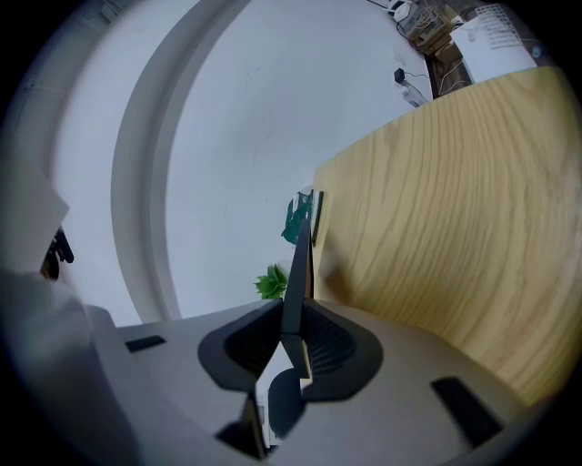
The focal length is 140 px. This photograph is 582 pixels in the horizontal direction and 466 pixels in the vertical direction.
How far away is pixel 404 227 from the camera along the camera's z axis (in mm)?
122

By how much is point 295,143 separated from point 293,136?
29 mm

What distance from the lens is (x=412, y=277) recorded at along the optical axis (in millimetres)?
103

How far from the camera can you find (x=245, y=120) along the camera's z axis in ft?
1.36

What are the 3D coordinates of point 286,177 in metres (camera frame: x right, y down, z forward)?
(-0.019, -0.200, 0.487)

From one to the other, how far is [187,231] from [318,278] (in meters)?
0.55

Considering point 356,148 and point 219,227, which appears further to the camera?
point 219,227

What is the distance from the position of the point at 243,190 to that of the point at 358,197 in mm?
410

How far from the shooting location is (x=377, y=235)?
161mm

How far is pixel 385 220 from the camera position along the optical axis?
0.15 meters

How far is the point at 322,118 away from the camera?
17.12 inches

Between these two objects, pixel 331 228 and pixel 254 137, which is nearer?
pixel 331 228

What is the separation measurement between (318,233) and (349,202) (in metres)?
0.15

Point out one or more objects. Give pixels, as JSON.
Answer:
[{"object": "tabletop", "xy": [454, 218]}]

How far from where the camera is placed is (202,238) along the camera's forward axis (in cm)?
51.4

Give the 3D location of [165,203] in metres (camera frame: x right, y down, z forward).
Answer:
(-0.543, -0.123, 0.457)

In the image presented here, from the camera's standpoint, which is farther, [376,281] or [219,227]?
[219,227]

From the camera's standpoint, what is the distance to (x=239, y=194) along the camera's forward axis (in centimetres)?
48.6
